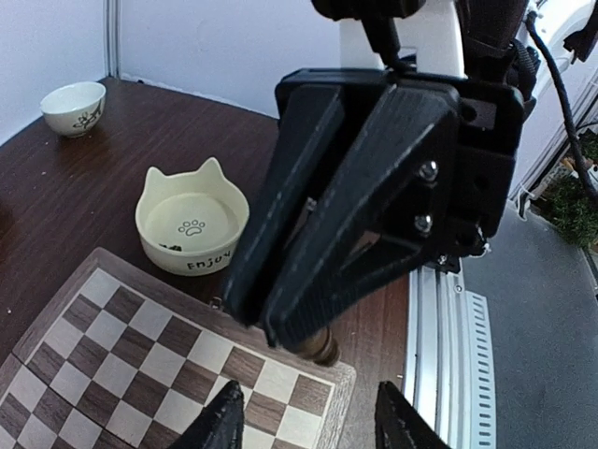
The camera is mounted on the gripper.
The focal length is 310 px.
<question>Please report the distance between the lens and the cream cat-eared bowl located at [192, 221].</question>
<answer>0.350 m</answer>
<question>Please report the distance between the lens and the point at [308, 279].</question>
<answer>0.069 m</answer>
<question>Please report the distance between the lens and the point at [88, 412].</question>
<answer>0.177 m</answer>
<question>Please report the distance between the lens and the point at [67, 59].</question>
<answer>0.459 m</answer>
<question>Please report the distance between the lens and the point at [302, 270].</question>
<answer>0.070 m</answer>
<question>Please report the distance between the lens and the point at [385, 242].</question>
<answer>0.110 m</answer>
